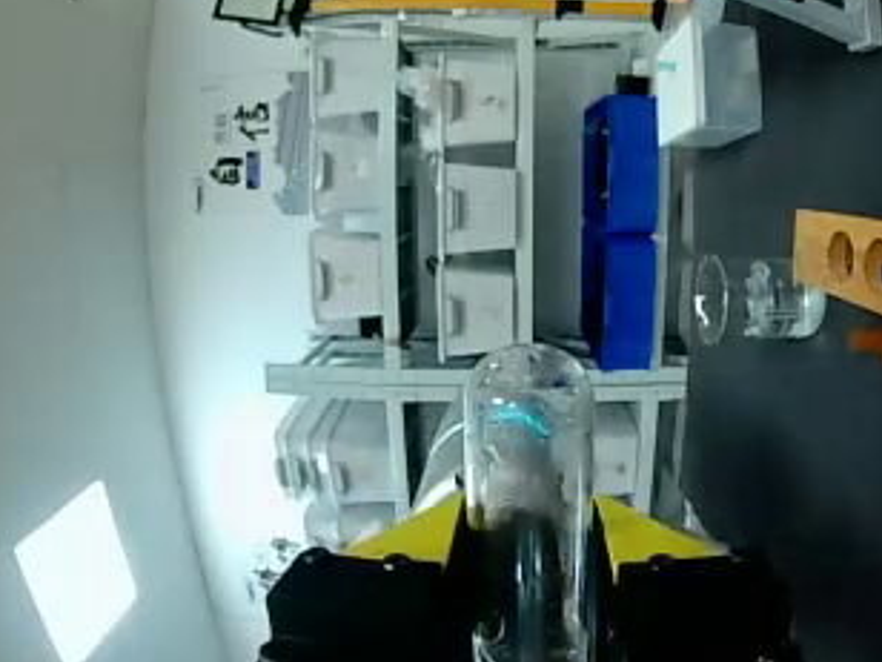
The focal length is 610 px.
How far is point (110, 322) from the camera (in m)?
2.057
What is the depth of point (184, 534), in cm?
249.9
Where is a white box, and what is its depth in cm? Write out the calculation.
Position in the image: (479, 199)
Endpoints: (478, 167), (478, 250)
Apparent size = 250 - 167 = 83 px
Actual size ~ 24.3 cm
Depth = focal length * actual size / apparent size = 610 * 24.3 / 83 = 178.6 cm
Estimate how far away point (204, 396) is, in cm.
243.9
